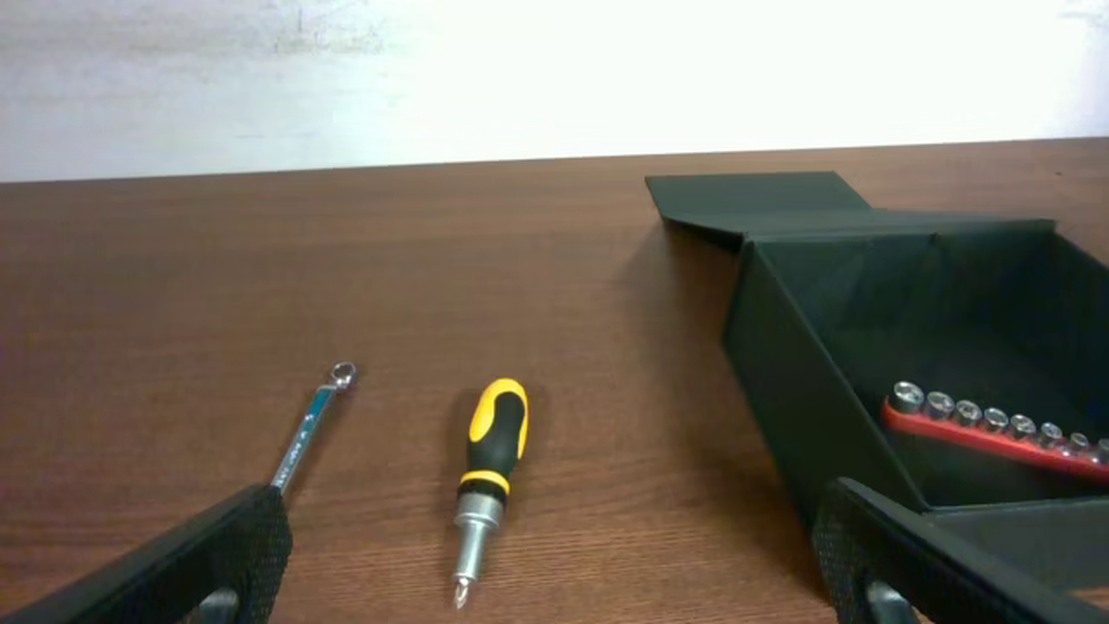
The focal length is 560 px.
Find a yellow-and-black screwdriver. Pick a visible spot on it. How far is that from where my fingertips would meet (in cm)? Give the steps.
Where the fingertips would meet: pixel (549, 512), depth ≈ 9.5 cm
Yellow-and-black screwdriver: pixel (498, 425), depth ≈ 28.8 cm
Ahead = object depth - fingertip depth = 28.8 - 9.5 = 19.3 cm
Right of the fingertips ≈ -2.8 cm
Down from the fingertips ≈ 2.4 cm
Distance = √(ahead² + right² + down²) = √(19.3² + (-2.8)² + 2.4²) = 19.6 cm
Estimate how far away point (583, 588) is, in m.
0.253
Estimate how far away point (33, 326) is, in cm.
38.6
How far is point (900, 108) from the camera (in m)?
0.613
